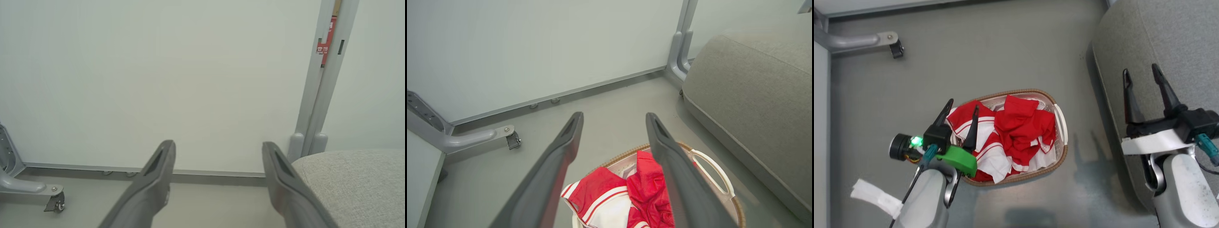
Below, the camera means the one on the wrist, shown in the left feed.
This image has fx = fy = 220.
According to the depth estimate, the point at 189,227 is 63.4 cm from the camera.
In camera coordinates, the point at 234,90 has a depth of 64.5 cm.
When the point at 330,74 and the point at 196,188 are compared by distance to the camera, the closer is the point at 330,74.
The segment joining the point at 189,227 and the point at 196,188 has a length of 16.5 cm.
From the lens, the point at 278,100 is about 64.4 cm away.
